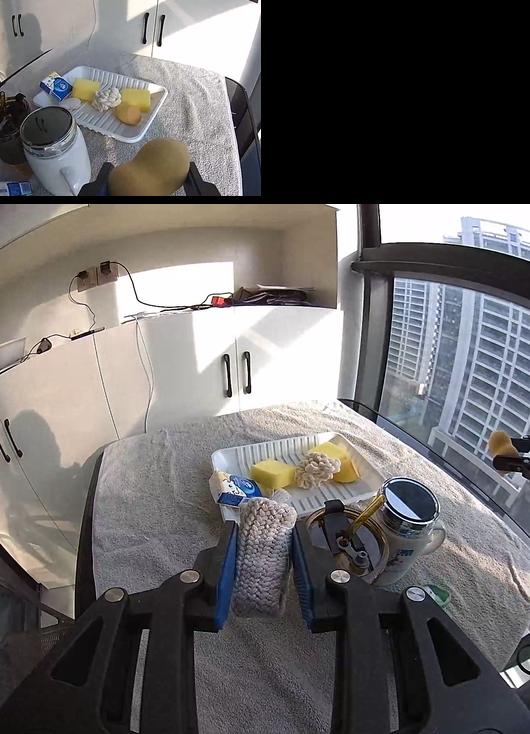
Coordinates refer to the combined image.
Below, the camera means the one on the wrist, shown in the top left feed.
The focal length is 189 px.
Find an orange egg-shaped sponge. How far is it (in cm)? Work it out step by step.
Location: (129, 113)
Opposite edges: (114, 108), (141, 118)
Apparent span = √((141 - 114)² + (118 - 108)²) = 29 px
Physical span ≈ 5.9 cm
Depth = focal length · physical span / apparent span = 189 · 5.9 / 29 = 38.5 cm
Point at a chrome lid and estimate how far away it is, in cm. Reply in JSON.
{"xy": [55, 152], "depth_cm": 19.6}
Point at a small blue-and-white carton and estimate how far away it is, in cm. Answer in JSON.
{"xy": [56, 86], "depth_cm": 40.4}
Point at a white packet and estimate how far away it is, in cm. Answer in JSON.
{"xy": [6, 190], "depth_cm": 17.6}
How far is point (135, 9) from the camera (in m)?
0.636
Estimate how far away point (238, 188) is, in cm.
29.4
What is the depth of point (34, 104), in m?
0.371
